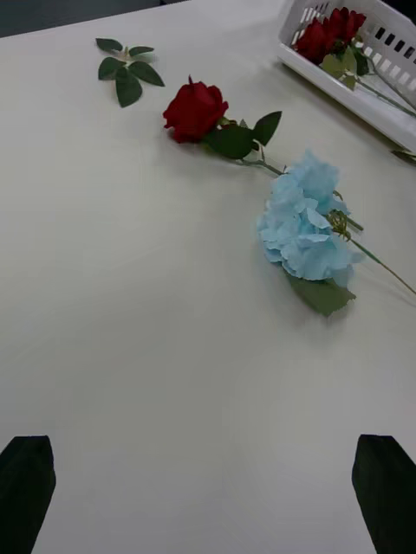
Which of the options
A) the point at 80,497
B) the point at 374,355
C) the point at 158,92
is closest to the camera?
the point at 80,497

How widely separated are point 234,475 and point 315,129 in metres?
0.539

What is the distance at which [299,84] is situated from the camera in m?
0.645

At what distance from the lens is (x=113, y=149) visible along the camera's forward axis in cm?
41.0

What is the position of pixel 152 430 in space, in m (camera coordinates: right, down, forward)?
(-0.042, 0.120, 0.263)

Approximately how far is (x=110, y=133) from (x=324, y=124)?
1.248ft

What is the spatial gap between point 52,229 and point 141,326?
0.131 m

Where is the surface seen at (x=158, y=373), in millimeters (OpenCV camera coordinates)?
(-41, 82, 288)

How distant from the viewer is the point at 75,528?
220 mm

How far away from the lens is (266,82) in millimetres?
611

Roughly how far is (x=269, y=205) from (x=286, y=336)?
0.556 feet

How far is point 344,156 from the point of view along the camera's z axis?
1.826 ft

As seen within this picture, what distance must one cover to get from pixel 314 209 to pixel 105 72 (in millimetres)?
362

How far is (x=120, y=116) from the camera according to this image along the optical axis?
445mm

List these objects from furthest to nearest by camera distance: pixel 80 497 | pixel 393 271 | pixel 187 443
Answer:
pixel 393 271 > pixel 187 443 > pixel 80 497

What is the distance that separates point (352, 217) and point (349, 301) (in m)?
0.146

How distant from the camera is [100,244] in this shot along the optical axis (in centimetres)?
33.7

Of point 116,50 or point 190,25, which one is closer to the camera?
point 116,50

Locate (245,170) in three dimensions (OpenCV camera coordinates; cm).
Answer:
(5.4, -14.6, 46.2)

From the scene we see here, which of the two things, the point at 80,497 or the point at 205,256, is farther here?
the point at 205,256

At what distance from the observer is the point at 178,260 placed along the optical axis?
354 mm

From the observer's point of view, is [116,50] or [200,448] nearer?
[200,448]

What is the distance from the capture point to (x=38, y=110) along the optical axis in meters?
0.408
